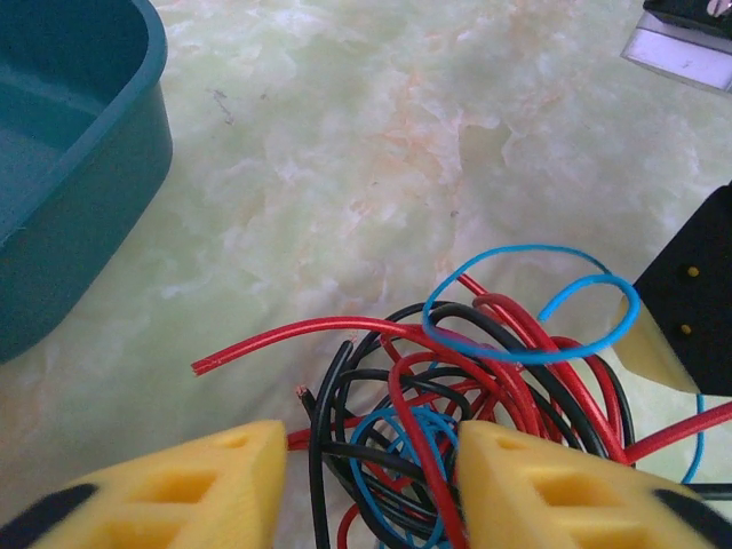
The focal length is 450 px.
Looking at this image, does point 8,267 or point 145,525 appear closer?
point 145,525

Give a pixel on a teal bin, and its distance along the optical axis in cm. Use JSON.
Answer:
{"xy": [69, 172], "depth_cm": 13.0}

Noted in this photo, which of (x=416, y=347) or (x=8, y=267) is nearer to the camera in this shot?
(x=8, y=267)

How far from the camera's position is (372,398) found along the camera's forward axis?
0.177m

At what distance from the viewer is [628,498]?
0.062 meters

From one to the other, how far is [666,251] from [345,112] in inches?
6.80

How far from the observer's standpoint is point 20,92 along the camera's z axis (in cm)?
21.8

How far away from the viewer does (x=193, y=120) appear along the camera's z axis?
230 mm

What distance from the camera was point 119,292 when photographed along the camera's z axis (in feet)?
0.603

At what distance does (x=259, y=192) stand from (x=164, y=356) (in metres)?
0.086

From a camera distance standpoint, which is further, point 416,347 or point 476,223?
point 476,223

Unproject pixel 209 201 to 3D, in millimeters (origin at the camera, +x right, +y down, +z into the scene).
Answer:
(-73, -34, 209)

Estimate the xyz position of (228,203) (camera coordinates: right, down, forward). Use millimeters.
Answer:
(-65, -33, 210)

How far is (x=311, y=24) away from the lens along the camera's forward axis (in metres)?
0.277

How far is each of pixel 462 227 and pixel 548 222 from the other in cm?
4.7

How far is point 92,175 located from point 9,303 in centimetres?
4.6

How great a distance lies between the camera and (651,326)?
138 mm

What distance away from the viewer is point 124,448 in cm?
15.8
